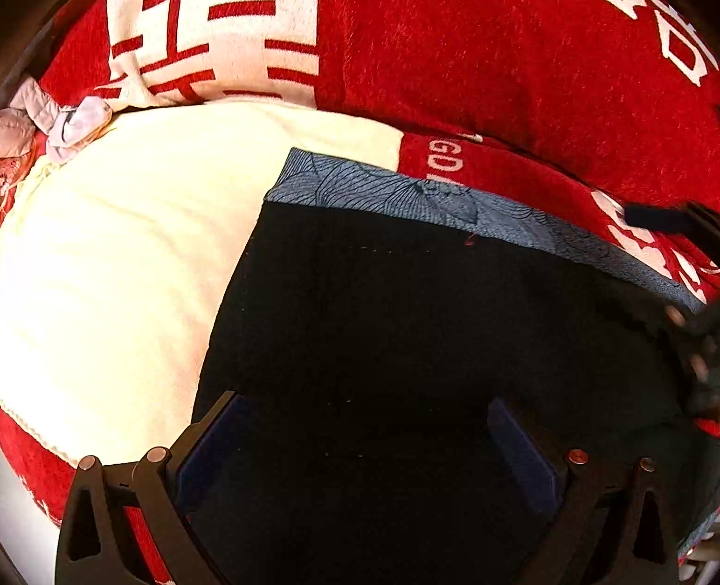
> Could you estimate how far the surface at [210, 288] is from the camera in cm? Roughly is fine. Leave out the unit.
15
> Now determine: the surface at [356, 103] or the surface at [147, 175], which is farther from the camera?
surface at [356, 103]
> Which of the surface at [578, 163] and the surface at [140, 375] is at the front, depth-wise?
surface at [140, 375]
